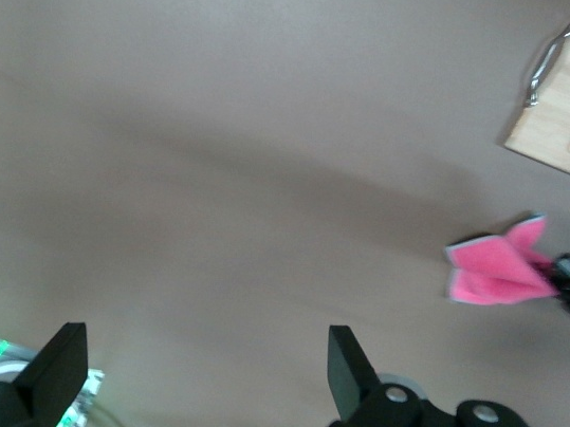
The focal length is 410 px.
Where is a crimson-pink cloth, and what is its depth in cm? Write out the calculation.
Pixel: (498, 267)
Opposite edges: (454, 270), (545, 256)
Apparent size = √((545 − 454)² + (270 − 256)²) = 92 px
Real size ≈ 14.6 cm
Depth = focal length × real size ÷ apparent size = 410 × 14.6 ÷ 92 = 65.1 cm
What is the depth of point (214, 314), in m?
0.66
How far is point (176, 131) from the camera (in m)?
0.56
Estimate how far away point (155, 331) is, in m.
0.67
